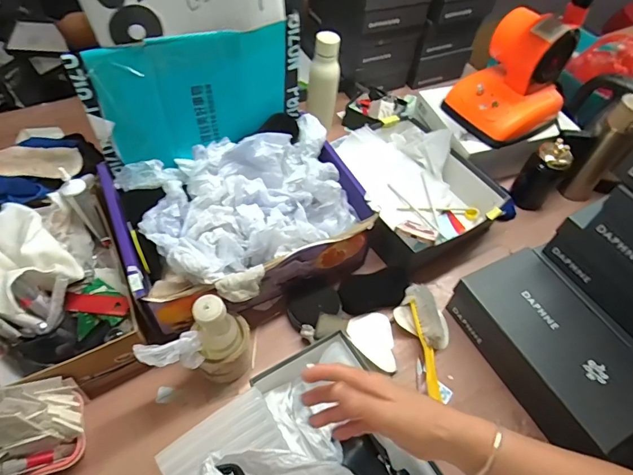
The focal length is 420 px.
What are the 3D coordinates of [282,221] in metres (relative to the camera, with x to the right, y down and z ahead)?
(-0.055, -0.025, 0.691)

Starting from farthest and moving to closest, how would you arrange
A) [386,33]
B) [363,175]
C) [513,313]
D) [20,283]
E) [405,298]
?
[386,33] → [363,175] → [405,298] → [513,313] → [20,283]

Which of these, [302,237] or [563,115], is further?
[563,115]

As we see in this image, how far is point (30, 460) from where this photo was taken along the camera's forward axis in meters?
0.537

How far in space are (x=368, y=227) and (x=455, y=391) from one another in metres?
0.309

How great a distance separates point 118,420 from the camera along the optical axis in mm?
630

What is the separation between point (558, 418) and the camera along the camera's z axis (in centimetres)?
60.3

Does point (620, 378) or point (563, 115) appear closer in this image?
point (620, 378)

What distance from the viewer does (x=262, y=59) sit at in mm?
713

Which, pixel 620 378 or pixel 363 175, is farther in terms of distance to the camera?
pixel 363 175

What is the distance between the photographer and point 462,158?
0.876 meters

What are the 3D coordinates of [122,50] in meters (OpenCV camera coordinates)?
(-0.283, -0.272, 0.616)

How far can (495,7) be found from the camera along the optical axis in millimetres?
1030

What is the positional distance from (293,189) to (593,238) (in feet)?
1.571

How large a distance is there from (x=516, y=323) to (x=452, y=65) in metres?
0.791

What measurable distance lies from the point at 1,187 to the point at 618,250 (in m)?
0.974

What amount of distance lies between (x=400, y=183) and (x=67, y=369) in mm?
677

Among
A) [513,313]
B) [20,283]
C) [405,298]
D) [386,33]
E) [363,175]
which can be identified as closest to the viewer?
[20,283]

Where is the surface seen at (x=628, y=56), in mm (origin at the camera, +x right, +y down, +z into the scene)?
(701, -406, 950)

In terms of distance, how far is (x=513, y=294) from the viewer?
686 millimetres

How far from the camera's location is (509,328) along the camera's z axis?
64.9cm

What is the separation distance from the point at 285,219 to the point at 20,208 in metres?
0.430

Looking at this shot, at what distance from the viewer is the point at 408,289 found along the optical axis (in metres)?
0.747
